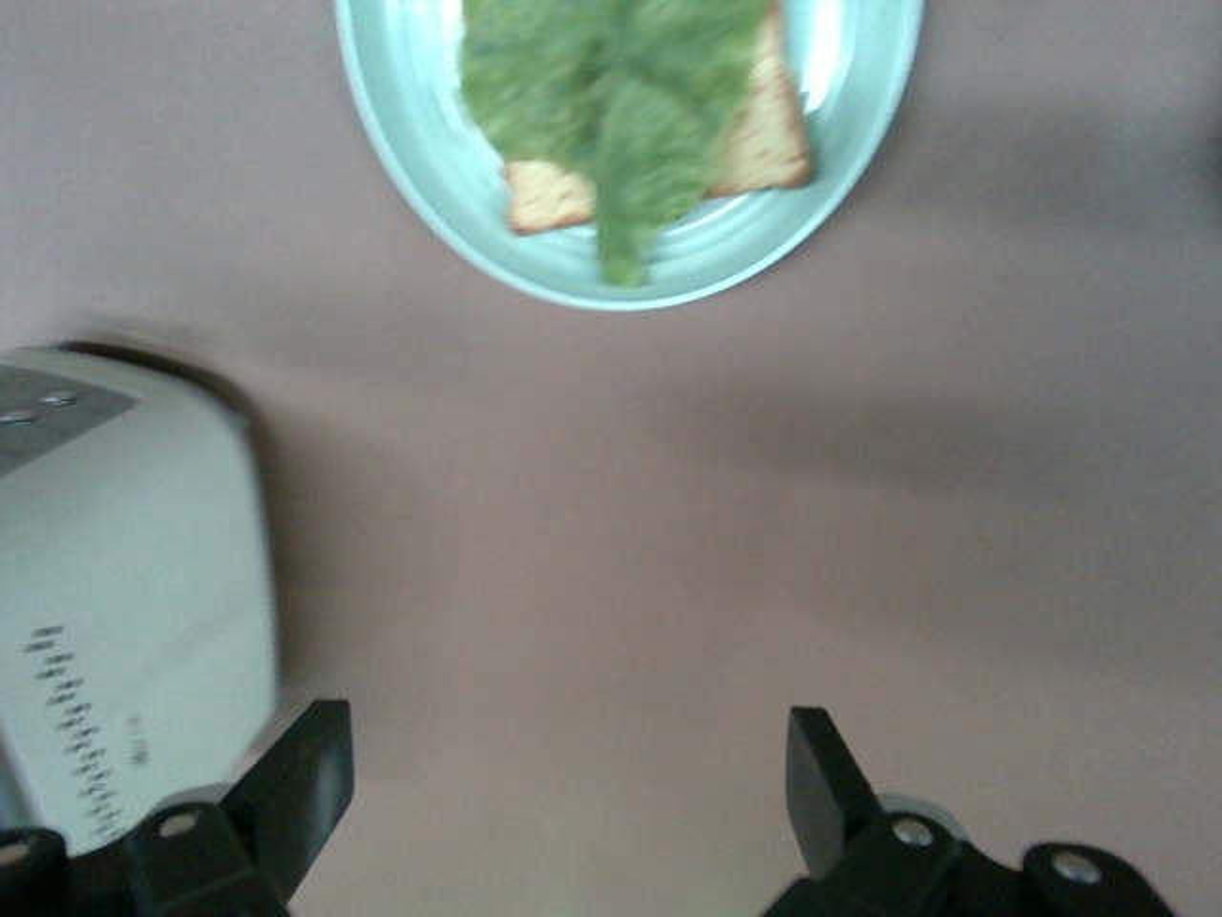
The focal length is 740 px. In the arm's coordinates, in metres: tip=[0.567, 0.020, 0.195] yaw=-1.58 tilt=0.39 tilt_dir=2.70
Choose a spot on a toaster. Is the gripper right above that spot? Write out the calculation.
Toaster: pixel (115, 575)
Going straight down, the gripper lands at: (665, 419)
Gap right in the image ≈ -0.209 m
Gap up in the image ≈ -0.035 m
Image right, in the arm's axes = (cos(yaw), sin(yaw)) = (cos(-1.58), sin(-1.58)) = (-0.009, -1.000)
Image up, in the arm's axes = (-sin(yaw), cos(yaw)) = (1.000, -0.009)
Move = gap right × image right + gap up × image up = -0.209 × (-0.009, -1.000) + (-0.035) × (1.000, -0.009) = (-0.033, 0.209) m
Goal = tip + move = (0.567, 0.020) + (-0.033, 0.209) = (0.534, 0.229) m
Length of the move = √((-0.033)² + 0.209²) = 0.212 m
Lined up (within 0.02 m)? 0.212 ≥ 0.02, so no
